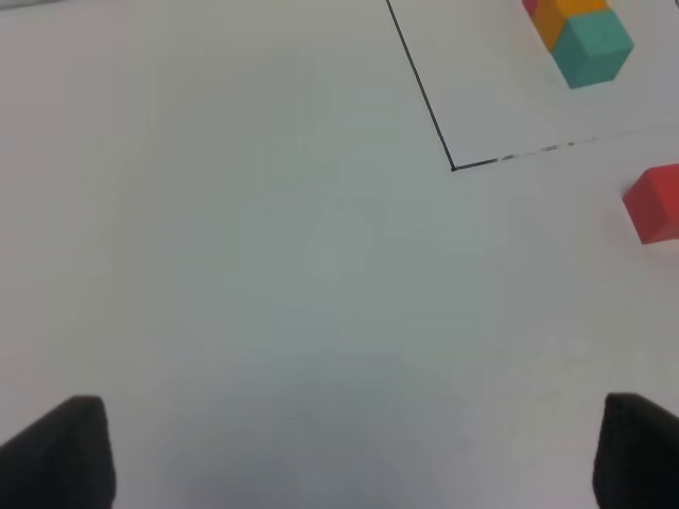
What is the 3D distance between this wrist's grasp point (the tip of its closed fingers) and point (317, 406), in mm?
284

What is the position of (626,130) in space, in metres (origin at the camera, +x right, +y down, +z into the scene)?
(0.213, -0.097, 0.491)

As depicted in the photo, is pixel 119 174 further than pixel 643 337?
Yes

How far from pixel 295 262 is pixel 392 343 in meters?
0.09

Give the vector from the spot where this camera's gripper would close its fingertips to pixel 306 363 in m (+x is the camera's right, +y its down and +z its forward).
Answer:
(-0.028, 0.037, 0.288)

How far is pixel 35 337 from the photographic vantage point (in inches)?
16.39

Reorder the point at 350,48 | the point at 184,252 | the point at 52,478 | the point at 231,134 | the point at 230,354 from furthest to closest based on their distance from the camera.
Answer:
the point at 350,48 → the point at 231,134 → the point at 184,252 → the point at 230,354 → the point at 52,478

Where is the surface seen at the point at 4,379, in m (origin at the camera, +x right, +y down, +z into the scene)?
(-0.212, 0.075, 0.404)

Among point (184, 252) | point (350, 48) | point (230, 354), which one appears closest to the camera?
point (230, 354)

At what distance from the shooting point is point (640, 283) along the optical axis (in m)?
0.44

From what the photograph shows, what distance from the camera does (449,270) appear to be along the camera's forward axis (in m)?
0.44

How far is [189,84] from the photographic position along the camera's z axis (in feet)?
1.67

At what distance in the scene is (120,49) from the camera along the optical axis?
20.57 inches

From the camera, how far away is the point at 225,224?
1.494ft

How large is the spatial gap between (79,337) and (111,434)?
6.8cm

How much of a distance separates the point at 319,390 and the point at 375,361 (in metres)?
0.04

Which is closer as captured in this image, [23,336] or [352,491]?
[352,491]

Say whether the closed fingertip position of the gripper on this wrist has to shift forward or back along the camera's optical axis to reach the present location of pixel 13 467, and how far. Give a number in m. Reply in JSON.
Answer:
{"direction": "back", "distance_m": 0.032}

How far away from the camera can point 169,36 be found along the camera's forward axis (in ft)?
1.73

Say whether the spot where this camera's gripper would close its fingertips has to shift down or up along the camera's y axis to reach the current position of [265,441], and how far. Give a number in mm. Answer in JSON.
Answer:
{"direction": "down", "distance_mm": 81}

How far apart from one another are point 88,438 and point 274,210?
356mm

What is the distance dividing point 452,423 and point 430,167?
0.19 meters

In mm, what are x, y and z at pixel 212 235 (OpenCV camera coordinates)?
(-93, -16, 451)

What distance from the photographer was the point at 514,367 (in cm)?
41.3

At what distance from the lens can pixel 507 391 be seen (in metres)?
0.41

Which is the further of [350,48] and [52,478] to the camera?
[350,48]

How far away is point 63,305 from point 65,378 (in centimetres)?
5.0
